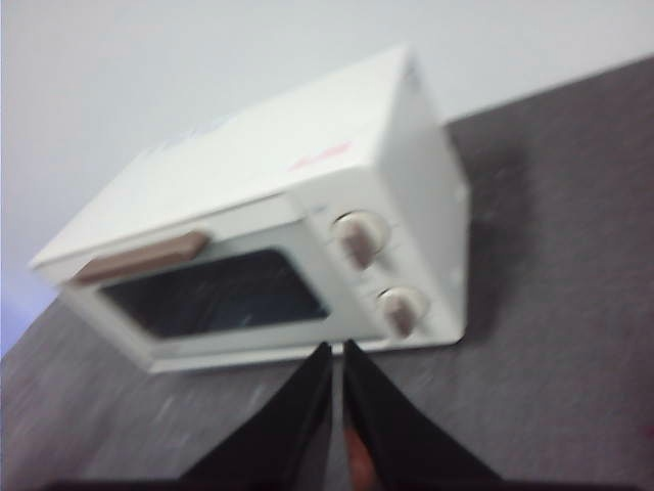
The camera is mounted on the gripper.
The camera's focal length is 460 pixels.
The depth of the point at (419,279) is 32.8cm.
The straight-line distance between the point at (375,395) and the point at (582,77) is 67.9cm.
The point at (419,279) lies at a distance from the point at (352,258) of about 5.6cm.
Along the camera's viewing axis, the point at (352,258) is 30.4cm out.
